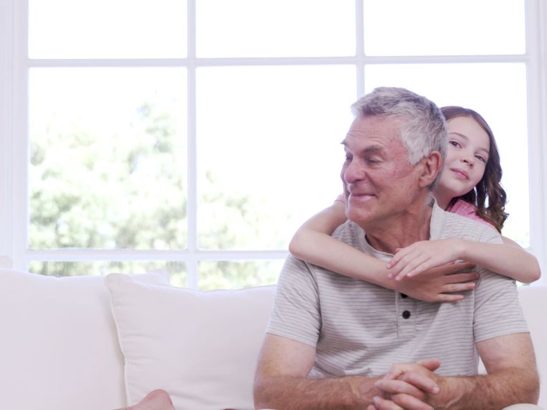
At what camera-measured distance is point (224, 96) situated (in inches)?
130

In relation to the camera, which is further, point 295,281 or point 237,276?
point 237,276

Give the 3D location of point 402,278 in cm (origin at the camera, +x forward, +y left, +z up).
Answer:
(183, -28, -16)

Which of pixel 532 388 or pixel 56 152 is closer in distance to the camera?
pixel 532 388

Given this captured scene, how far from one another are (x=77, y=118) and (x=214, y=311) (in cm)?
126

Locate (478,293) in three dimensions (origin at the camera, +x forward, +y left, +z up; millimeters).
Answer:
(1943, -467, -202)

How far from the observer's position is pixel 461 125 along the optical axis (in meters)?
2.49

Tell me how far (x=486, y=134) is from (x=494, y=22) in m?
0.93

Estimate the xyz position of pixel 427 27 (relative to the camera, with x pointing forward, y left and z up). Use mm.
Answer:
(3286, -592, 680)

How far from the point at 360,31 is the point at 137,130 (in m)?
0.93

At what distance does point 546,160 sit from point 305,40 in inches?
40.1

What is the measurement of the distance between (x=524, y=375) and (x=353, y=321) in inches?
15.4

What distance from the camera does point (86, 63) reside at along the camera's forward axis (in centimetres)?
333

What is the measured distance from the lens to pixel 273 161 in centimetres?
329

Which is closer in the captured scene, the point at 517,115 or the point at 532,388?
the point at 532,388

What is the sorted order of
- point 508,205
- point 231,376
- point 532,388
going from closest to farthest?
point 532,388, point 231,376, point 508,205

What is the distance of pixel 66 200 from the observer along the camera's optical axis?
3318 millimetres

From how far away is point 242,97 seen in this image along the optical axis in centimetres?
331

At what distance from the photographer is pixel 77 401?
7.47 ft

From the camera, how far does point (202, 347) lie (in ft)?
7.72

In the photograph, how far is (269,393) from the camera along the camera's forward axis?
185 centimetres

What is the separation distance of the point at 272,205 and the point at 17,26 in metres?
1.19

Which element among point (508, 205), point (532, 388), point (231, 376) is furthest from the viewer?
point (508, 205)
